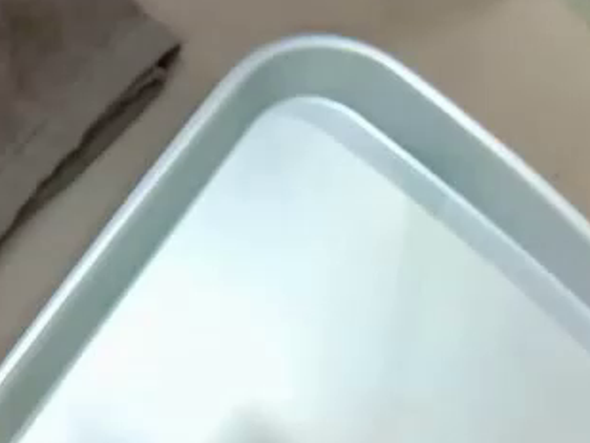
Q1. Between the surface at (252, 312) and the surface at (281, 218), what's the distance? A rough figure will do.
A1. Around 4 cm.

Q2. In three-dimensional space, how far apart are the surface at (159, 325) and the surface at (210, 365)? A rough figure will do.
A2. Around 2 cm.

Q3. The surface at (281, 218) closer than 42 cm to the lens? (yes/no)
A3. Yes.

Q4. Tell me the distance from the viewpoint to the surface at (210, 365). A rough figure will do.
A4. Around 24 cm.

